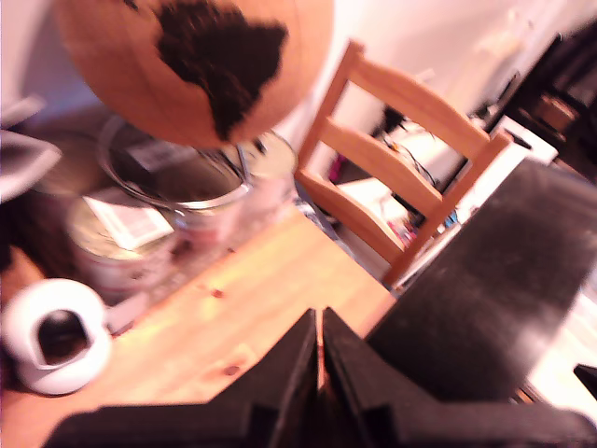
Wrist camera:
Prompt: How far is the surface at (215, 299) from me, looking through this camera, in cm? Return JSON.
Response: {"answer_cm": 54.2}

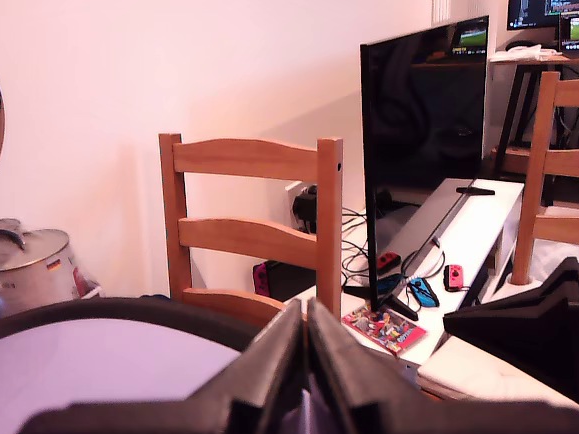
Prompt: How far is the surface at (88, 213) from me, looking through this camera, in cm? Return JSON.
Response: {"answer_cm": 74.3}

